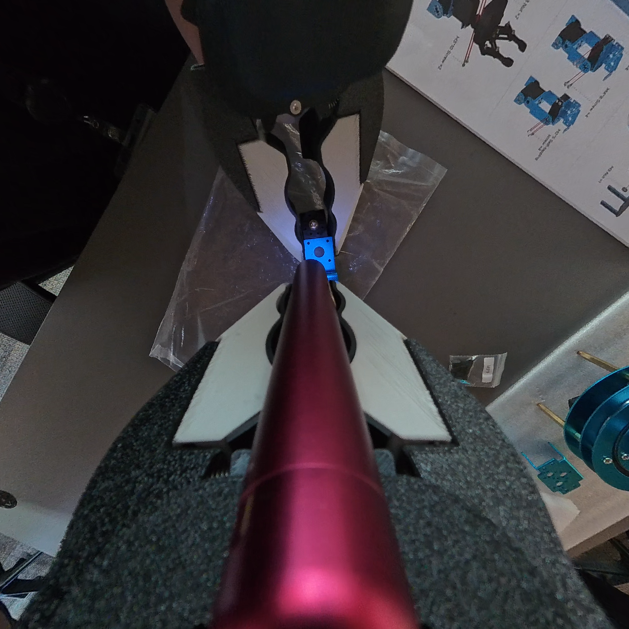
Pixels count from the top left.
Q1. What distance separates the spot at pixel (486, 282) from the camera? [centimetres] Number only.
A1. 26.0

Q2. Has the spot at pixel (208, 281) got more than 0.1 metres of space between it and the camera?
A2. yes

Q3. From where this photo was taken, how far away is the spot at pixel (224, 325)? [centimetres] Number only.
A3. 28.0

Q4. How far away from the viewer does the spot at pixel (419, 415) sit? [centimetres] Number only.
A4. 6.8

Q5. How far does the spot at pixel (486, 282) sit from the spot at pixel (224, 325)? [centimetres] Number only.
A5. 27.0

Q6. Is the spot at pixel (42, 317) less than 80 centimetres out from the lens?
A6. yes

